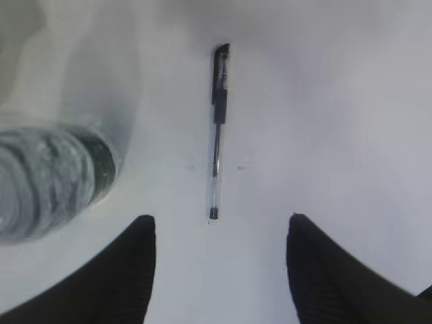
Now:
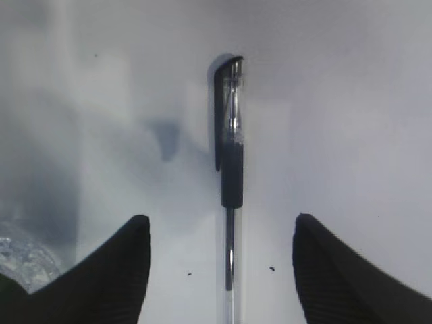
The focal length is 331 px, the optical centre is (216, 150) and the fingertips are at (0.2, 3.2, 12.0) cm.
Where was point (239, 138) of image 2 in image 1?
[225, 85]
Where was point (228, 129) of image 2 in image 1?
[220, 80]
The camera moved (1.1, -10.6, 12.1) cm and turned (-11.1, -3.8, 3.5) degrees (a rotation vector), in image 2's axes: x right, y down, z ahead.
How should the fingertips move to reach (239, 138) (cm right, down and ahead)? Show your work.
Match in image 1: (225, 85)
Lens distortion: small
With the camera's turn undone = (225, 85) rotated by (11.1, 3.8, -3.5) degrees = (242, 13)
Shift in y = 13 - 138 = -125 px
Pixels from centre = 13 - 150 = -137 px
Depth = (focal length · move down - pixels from centre · move ahead) / shift = (331 · (-10.6) - (-137) · 12.1) / (-125) = (-3508.6 - (-1657.7)) / (-125) = -1850.9 / (-125) = 14.8 cm
Right of the camera = (x - centre x) · depth / focal length = (239 - 216) · 14.8 / 331 = 1.0 cm
Down from the camera = (y - centre y) · depth / focal length = (138 - 150) · 14.8 / 331 = -0.5 cm
Offset = (right, down, depth) - fingertips = (1.0, -0.5, 14.8) - (0.2, 3.2, 12.0) = (0.8, -3.7, 2.8) cm
Is that point where the fingertips would close? no
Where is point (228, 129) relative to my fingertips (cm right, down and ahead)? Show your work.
Match in image 1: (220, 80)
Lens distortion: small
With the camera's turn undone = (220, 80) rotated by (11.1, 3.8, -3.5) degrees = (236, 8)
Shift in y = 8 - 129 = -121 px
Pixels from centre = 8 - 150 = -142 px
Depth = (focal length · move down - pixels from centre · move ahead) / shift = (331 · (-10.6) - (-142) · 12.1) / (-121) = (-3508.6 - (-1718.2)) / (-121) = -1790.4 / (-121) = 14.8 cm
Right of the camera = (x - centre x) · depth / focal length = (228 - 216) · 14.8 / 331 = 0.5 cm
Down from the camera = (y - centre y) · depth / focal length = (129 - 150) · 14.8 / 331 = -0.9 cm
Offset = (right, down, depth) - fingertips = (0.5, -0.9, 14.8) - (0.2, 3.2, 12.0) = (0.3, -4.1, 2.8) cm
Is that point where the fingertips would close? no
